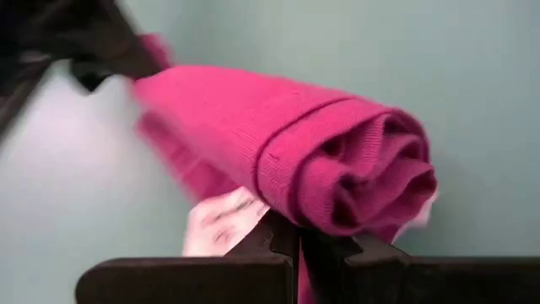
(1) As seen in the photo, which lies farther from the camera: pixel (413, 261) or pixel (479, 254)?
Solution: Pixel (479, 254)
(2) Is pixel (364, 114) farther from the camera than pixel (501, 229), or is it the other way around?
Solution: Pixel (501, 229)
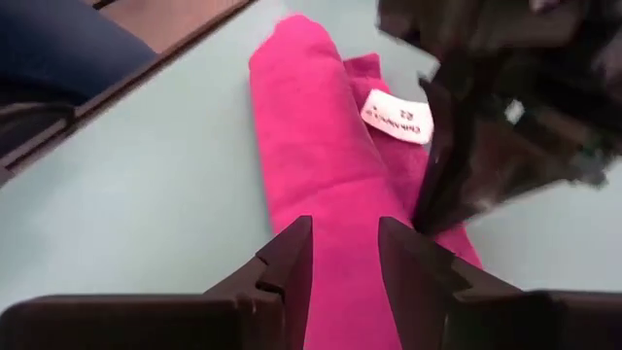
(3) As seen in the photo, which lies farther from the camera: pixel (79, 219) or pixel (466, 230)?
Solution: Pixel (466, 230)
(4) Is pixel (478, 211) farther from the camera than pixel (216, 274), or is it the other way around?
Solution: Pixel (216, 274)
